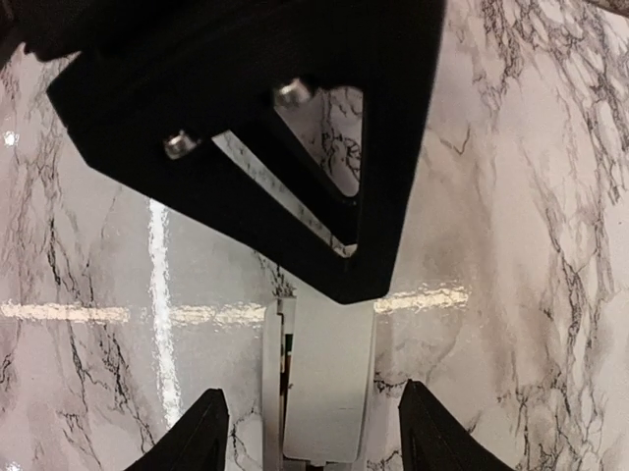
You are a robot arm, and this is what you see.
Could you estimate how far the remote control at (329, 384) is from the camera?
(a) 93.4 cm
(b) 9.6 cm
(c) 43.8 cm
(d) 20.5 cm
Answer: b
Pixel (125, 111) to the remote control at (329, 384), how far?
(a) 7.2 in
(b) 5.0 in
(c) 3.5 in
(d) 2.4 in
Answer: c
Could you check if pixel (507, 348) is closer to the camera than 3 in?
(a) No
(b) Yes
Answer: a
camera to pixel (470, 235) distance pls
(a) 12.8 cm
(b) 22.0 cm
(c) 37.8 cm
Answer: a
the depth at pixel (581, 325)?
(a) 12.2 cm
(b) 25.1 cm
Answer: a
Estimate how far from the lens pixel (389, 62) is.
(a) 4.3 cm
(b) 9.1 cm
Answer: a
